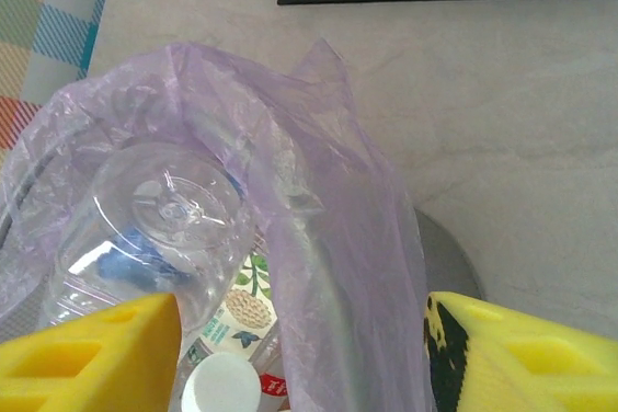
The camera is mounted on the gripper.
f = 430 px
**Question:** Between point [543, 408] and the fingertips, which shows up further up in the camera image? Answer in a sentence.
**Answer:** In the camera image, the fingertips appear further up.

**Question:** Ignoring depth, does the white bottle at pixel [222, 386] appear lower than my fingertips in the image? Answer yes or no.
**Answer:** Yes.

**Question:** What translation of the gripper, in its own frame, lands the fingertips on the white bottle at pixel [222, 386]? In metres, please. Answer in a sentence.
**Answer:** It's 0.032 m left, 0.096 m down and 0.051 m forward in the gripper's frame.

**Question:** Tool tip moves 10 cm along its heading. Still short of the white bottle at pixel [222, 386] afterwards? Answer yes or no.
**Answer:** no

